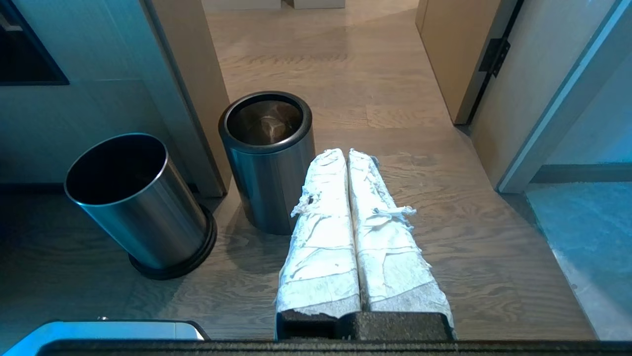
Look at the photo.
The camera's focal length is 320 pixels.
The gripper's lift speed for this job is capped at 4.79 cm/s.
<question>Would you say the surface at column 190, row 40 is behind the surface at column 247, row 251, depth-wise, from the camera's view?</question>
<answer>No</answer>
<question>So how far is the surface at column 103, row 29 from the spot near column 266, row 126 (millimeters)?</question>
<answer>367</answer>
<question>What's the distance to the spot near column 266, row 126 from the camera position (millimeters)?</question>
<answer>783</answer>
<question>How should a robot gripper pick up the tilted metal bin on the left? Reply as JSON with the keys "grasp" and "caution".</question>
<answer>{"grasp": "pinch the wall at the open rim, with one finger inside and one outside", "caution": "grip gently to avoid denting it, and lift slowly because it is leaning"}</answer>
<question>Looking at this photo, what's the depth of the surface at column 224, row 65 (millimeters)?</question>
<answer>1439</answer>
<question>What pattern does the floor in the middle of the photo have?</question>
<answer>Wood grain</answer>
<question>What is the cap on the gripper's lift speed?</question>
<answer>4.79 cm/s</answer>
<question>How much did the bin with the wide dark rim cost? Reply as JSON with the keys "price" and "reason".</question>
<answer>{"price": null, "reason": "the photo does not show what it cost"}</answer>
